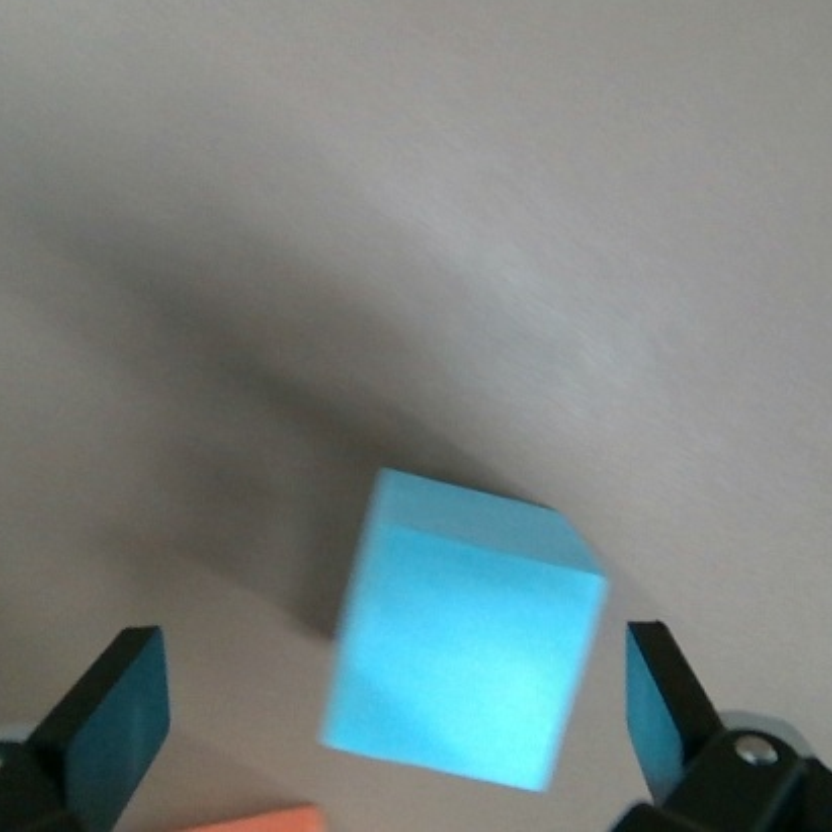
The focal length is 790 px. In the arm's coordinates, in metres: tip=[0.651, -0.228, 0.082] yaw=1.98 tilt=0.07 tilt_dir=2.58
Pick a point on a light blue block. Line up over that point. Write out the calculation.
Light blue block: at (474, 594)
Spot straight below the gripper: (398, 596)
Offset right in the picture ≈ 0.018 m
Offset up in the picture ≈ 0.000 m
Picture right, in the arm's axes = (cos(yaw), sin(yaw)) = (cos(1.98), sin(1.98)) = (-0.398, 0.917)
Picture up, in the arm's axes = (-sin(yaw), cos(yaw)) = (-0.917, -0.398)
Move = offset right × picture right + offset up × picture up = 0.018 × (-0.398, 0.917) + 0.000 × (-0.917, -0.398) = (-0.007, 0.017) m
Goal = tip + move = (0.651, -0.228) + (-0.007, 0.017) = (0.644, -0.211) m
Distance to move = √((-0.007)² + 0.017²) = 0.018 m
Already lined up (within 0.02 m)? 0.018 < 0.02, so yes
